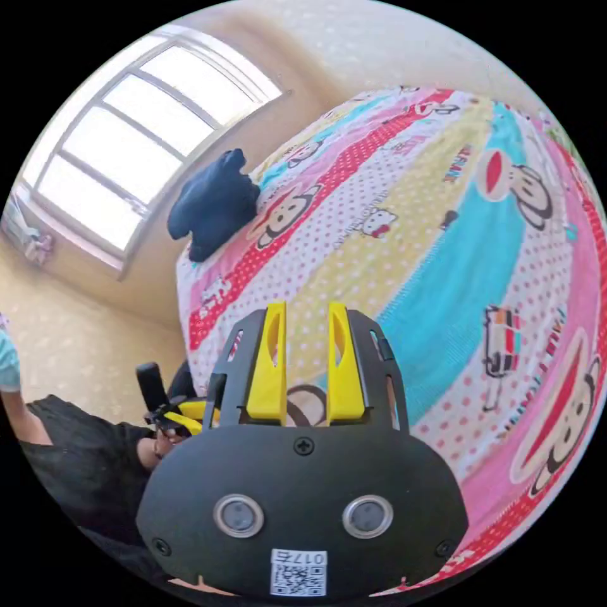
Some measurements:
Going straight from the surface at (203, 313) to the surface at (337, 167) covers 51 cm.
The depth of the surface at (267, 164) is 65 cm.
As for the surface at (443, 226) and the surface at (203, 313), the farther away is the surface at (203, 313).
